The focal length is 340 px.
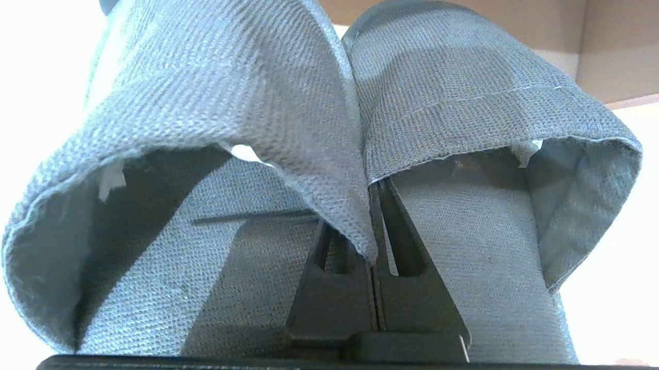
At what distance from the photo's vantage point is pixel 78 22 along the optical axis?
0.44m

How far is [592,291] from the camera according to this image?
0.59 metres

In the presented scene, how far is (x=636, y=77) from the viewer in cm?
36.6

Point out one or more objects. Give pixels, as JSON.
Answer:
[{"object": "slippers", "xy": [330, 117]}]

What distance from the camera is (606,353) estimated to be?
60.3 cm
